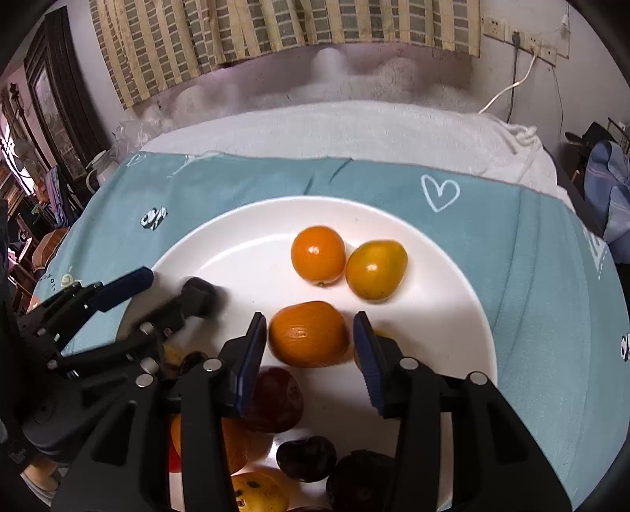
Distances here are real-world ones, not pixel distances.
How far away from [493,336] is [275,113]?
450mm

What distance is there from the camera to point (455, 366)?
0.114 m

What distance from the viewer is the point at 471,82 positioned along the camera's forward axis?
0.533 meters

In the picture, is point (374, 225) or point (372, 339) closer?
point (372, 339)

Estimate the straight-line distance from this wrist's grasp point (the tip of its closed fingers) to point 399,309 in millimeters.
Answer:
61

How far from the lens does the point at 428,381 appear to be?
65 millimetres

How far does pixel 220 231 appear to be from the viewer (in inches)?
7.44

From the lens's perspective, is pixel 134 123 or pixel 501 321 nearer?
pixel 501 321

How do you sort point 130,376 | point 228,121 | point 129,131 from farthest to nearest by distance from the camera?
1. point 129,131
2. point 228,121
3. point 130,376

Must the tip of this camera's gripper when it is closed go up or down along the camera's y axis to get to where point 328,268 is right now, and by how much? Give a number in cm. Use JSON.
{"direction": "up", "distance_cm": 3.0}

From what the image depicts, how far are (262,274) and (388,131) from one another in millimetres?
256

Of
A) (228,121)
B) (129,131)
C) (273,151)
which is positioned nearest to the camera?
(273,151)

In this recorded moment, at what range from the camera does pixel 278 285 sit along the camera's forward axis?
0.178 m

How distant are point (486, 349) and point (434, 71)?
88.0 centimetres

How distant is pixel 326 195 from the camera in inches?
8.53

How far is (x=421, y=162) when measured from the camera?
0.239m

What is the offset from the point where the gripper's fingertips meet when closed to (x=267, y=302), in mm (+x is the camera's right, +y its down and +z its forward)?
(-33, -4, 43)

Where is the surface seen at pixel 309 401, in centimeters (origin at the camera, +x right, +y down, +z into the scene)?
(-0.1, 8.7, 12.8)

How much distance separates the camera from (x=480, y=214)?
0.179 m

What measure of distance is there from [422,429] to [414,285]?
114 mm

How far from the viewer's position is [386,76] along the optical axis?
24.90 inches

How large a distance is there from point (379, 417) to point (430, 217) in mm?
164

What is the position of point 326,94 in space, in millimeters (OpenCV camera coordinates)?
(53, -596, 742)

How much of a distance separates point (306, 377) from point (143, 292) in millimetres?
143

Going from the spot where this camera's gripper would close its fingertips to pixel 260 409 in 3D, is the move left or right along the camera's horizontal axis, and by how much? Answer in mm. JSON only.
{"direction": "left", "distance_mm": 26}

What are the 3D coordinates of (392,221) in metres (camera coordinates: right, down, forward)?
(0.056, -0.025, 0.160)

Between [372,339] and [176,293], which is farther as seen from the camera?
[176,293]
